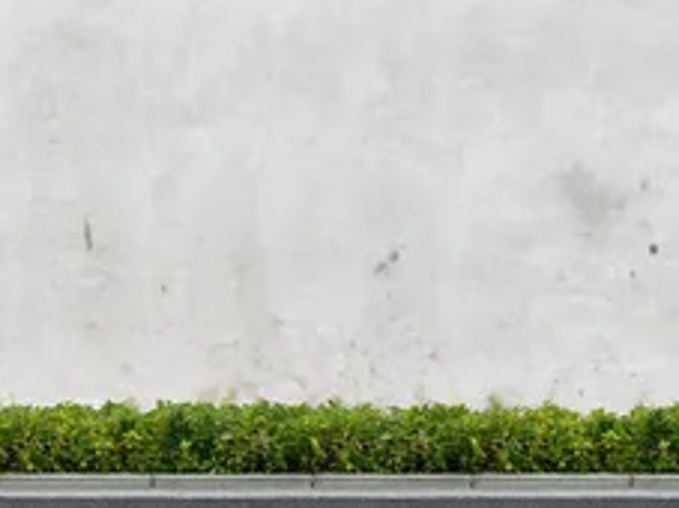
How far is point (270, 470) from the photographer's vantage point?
28.8ft

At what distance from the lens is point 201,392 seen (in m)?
9.63

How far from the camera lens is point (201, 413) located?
354 inches

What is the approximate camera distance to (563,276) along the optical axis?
942 centimetres

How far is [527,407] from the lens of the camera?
944 cm

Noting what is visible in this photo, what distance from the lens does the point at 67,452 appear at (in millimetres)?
8860

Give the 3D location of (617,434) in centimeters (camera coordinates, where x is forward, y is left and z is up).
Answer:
(873, -134, -87)

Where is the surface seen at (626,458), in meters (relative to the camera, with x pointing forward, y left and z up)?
(8.66, -1.37, -0.98)

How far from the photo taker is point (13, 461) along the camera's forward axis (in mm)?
8878

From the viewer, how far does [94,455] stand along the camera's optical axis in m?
8.84

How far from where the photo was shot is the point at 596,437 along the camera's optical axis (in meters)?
8.78
